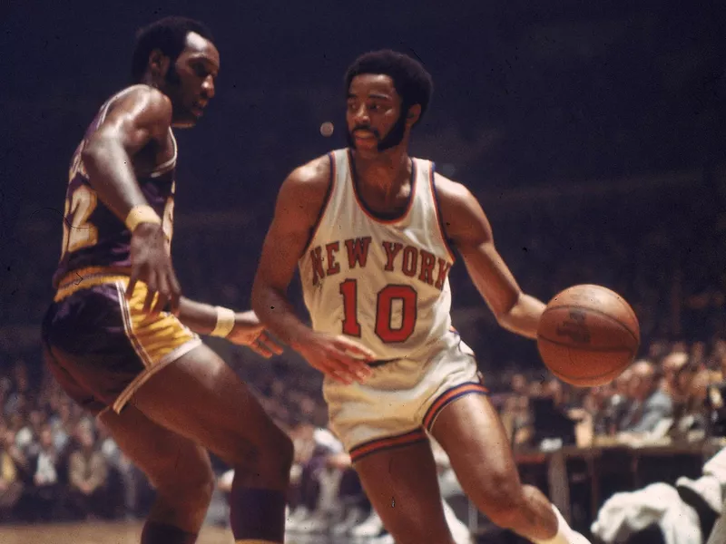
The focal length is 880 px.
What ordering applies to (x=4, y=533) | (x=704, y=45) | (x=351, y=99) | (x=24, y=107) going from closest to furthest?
(x=351, y=99) < (x=4, y=533) < (x=704, y=45) < (x=24, y=107)

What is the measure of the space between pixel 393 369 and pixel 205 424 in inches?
30.3

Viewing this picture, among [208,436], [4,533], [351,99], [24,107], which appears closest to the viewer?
[208,436]

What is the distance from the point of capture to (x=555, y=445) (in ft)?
22.6

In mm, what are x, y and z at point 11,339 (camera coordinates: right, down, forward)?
(-7358, 1415, 18469)

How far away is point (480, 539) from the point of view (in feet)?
22.1

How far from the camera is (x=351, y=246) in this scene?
336 cm

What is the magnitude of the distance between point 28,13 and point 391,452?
37.6 feet

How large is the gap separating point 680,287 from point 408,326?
408 inches

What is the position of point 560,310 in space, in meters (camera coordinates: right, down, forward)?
(0.76, 0.15, 3.39)

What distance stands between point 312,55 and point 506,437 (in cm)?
1329

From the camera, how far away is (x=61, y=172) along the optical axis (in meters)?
15.9

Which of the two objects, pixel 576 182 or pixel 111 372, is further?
pixel 576 182

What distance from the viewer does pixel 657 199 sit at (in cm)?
1546

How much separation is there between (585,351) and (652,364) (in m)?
5.95

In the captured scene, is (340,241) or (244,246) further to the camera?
(244,246)

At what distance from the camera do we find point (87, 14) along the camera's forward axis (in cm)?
1345

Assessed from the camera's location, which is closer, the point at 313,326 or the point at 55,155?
the point at 313,326

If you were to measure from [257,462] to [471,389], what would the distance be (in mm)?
850

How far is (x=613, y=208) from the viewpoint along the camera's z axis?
1586 cm

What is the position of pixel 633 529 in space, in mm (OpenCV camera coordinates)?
(1630, 1554, 5312)

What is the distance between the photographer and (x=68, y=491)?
42.8ft

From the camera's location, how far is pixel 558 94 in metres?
14.9
